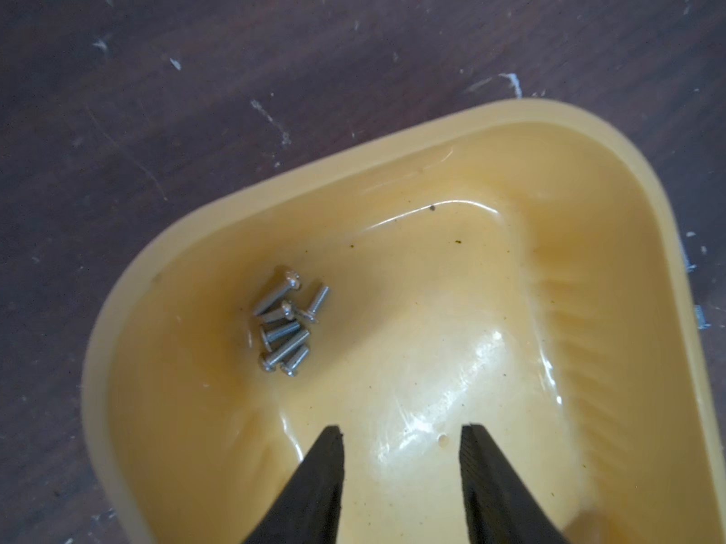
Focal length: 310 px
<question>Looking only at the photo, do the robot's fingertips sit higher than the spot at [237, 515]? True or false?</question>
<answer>True.</answer>
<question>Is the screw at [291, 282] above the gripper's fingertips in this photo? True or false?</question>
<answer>True.</answer>
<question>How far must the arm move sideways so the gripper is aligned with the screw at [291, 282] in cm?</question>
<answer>4.7 centimetres left.</answer>
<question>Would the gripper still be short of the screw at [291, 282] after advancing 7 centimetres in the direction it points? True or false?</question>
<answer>False.</answer>
